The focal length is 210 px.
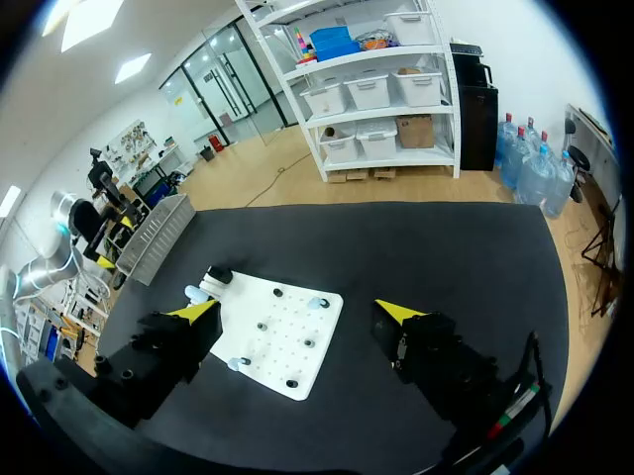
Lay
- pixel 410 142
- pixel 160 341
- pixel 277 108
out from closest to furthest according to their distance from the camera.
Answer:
pixel 160 341 → pixel 410 142 → pixel 277 108

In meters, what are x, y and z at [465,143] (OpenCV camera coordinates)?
(1.202, -0.653, 1.123)

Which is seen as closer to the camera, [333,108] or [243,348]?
[243,348]

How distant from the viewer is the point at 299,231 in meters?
0.41

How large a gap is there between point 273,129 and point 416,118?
9.834ft

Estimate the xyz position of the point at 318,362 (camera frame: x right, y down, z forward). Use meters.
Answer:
(0.018, 0.167, 0.227)

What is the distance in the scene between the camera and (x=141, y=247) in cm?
63.8

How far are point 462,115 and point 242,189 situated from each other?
92.28 inches

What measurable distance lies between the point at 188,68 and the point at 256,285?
197.51 inches

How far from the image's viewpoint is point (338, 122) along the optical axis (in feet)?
4.40

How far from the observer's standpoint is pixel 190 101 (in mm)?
3580

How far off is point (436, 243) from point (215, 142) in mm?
4840

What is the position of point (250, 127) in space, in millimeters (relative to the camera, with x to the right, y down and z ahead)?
(-1111, -2135, 3830)

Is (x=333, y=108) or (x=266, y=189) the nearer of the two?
(x=333, y=108)

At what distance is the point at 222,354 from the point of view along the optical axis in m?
0.28

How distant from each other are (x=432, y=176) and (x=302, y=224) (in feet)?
4.78

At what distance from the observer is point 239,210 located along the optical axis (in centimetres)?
55.6

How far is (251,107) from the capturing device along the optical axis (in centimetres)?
323.6

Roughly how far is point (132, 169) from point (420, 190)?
4.90 meters

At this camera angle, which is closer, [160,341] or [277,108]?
[160,341]

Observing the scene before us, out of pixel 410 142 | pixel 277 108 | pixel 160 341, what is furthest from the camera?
pixel 277 108

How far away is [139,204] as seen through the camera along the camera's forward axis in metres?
2.66

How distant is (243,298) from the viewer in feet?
1.12
